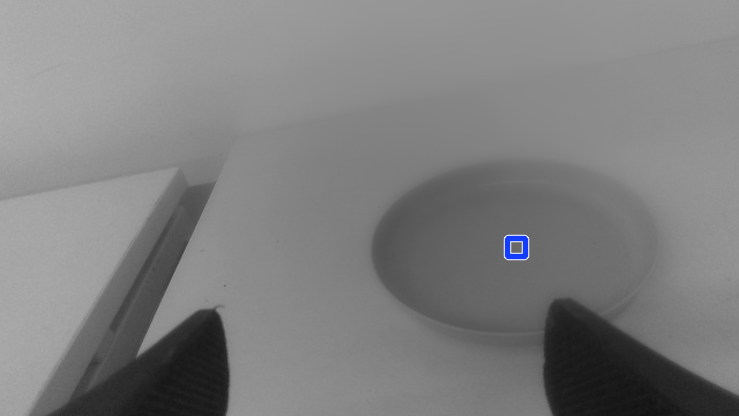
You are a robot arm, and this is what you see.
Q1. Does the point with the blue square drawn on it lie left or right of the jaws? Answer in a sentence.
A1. The point with the blue square drawn on it is positioned to the gripper's right.

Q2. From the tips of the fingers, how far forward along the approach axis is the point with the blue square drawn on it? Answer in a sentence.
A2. Depth-wise, along the approach, the point with the blue square drawn on it lies in front of the fingers by 23.2 cm.

